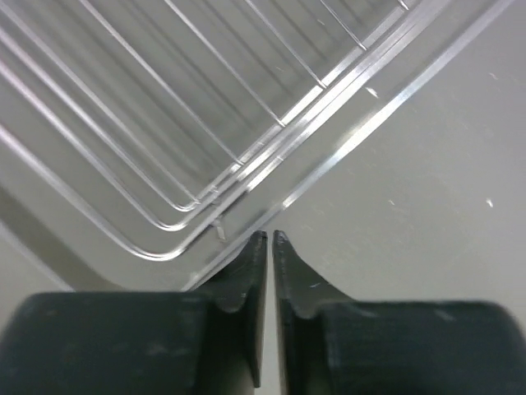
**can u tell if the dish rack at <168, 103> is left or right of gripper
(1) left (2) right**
(1)

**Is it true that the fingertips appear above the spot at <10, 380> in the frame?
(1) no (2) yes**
(2)

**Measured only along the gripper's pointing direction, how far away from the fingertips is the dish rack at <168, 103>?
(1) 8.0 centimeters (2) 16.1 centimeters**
(1)

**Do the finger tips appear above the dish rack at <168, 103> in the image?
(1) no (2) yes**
(1)

